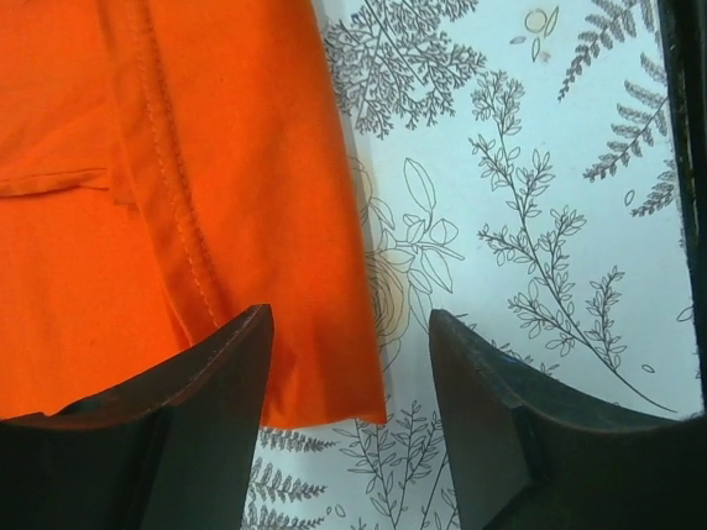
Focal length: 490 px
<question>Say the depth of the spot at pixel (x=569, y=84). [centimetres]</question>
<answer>16 cm</answer>
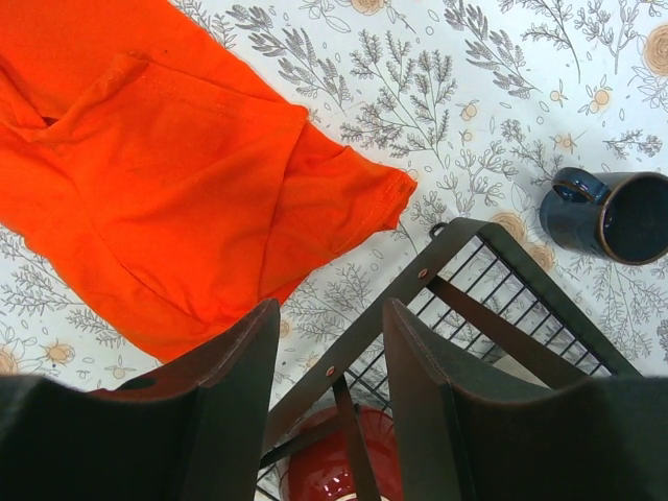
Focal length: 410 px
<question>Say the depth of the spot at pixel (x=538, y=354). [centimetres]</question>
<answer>16 cm</answer>
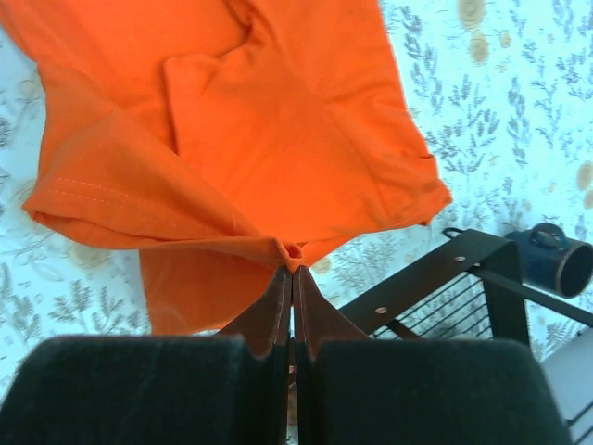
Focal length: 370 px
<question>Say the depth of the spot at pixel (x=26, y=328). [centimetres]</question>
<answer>27 cm</answer>
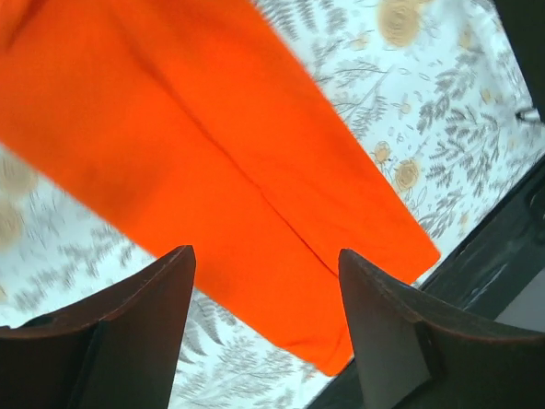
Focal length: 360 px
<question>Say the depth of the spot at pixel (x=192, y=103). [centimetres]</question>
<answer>27 cm</answer>
